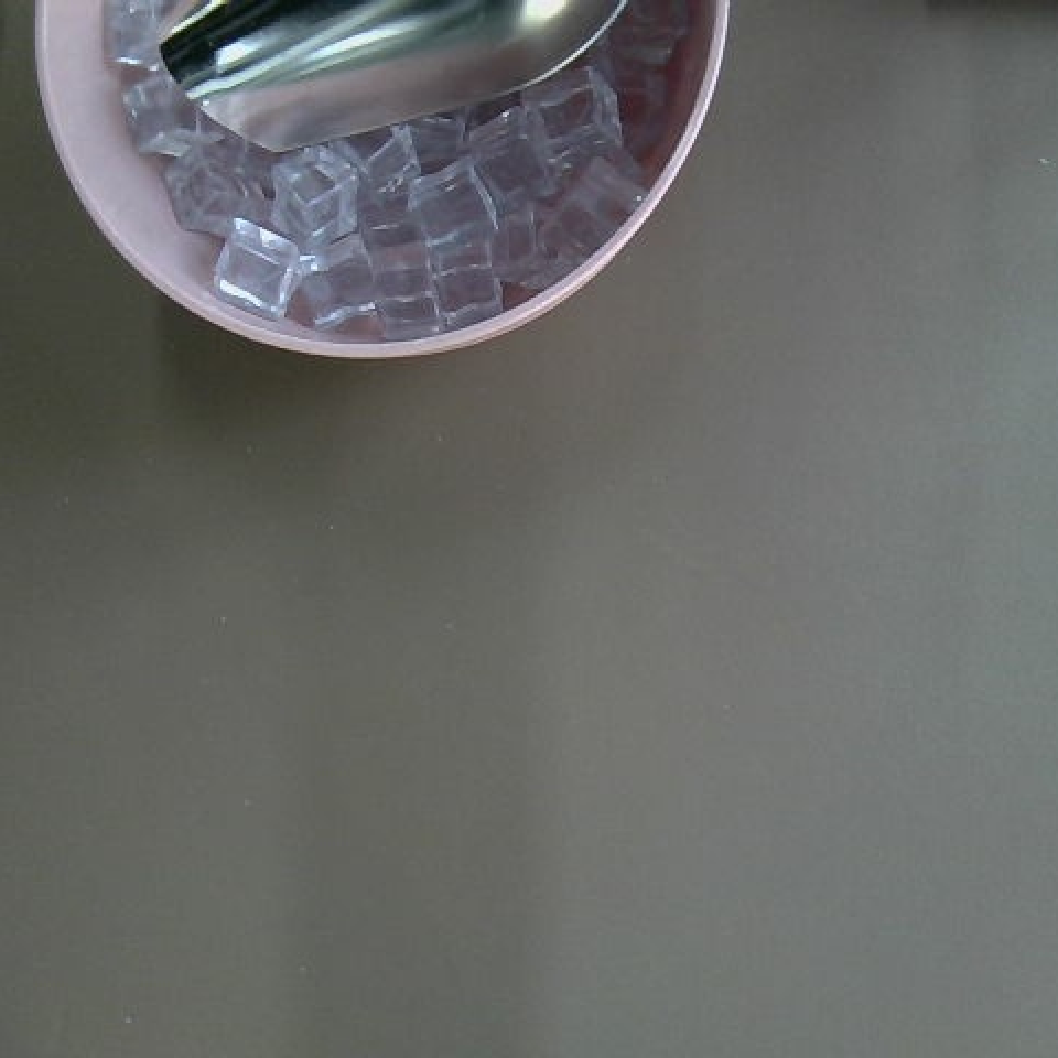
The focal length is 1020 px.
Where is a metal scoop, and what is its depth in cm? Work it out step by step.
Pixel: (373, 58)
Edges: (173, 76), (549, 76)
Size in pixels = 549 - 173 = 376 px
True size ≈ 12.3 cm
Depth = focal length · true size / size in pixels = 1020 · 12.3 / 376 = 33.4 cm
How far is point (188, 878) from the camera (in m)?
0.390
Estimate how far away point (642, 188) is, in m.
0.310
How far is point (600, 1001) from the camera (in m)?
0.376
